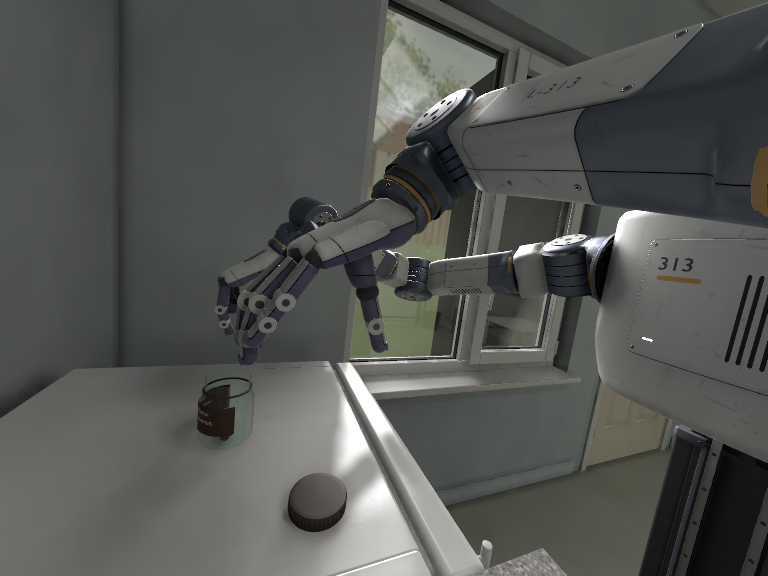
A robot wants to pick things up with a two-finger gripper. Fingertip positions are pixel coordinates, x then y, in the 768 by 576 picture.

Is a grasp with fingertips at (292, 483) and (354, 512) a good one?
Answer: Yes

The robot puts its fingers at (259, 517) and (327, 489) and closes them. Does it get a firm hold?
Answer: No

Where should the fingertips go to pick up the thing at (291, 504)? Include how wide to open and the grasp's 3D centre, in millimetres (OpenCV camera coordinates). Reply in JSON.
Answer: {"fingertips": [[279, 503], [354, 502]], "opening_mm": 87, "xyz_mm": [-78, 253, 340]}

